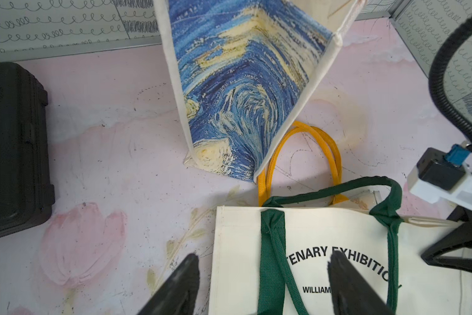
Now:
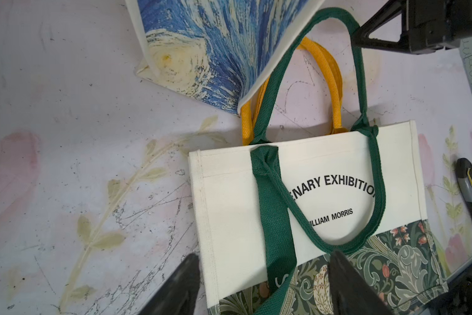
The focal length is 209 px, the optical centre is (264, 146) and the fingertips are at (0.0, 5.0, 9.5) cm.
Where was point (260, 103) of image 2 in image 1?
[270, 172]
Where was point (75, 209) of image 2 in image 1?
[145, 264]
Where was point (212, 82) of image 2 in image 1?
[234, 162]
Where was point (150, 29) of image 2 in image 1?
[195, 141]
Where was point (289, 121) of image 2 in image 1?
[294, 182]
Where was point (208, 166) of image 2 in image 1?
[228, 218]
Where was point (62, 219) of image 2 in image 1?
[137, 272]
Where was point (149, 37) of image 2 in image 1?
[194, 145]
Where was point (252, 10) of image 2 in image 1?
[254, 123]
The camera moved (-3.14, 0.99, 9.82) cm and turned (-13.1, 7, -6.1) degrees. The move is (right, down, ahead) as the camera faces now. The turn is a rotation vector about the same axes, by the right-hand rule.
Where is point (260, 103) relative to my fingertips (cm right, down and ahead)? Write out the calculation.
In image 1: (270, 172)
Lens distortion: small, but non-square pixels can throw off triangulation
Estimated depth ≈ 28.7 cm
Right of the camera ≈ -0.7 cm
Down from the camera ≈ -5.5 cm
From the fingertips = (right, down, depth) − fingertips = (-0.7, -5.5, 28.7) − (0.0, 5.0, 9.5) = (-0.7, -10.5, 19.2) cm
Between the fingers? no
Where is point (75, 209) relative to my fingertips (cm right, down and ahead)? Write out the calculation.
In image 1: (145, 264)
Lens distortion: small
With the camera's turn undone = (145, 264) rotated by (13.1, -7, 6.1) degrees = (112, 200)
Parallax in x = 112 − 75 = 37 px
Pixels from centre = 112 − 264 = -152 px
Depth = (focal length × move right − pixels from centre × move ahead) / parallax = (209 × (-3.14) − (-152) × 9.82) / 37 = (-656.26 − (-1492.64)) / 37 = 836.38 / 37 = 22.6 cm
Right of the camera ≈ -20.6 cm
Down from the camera ≈ 6.4 cm
From the fingertips = (right, down, depth) − fingertips = (-20.6, 6.4, 22.6) − (0.0, 5.0, 9.5) = (-20.6, 1.4, 13.1) cm
Between the fingers? no
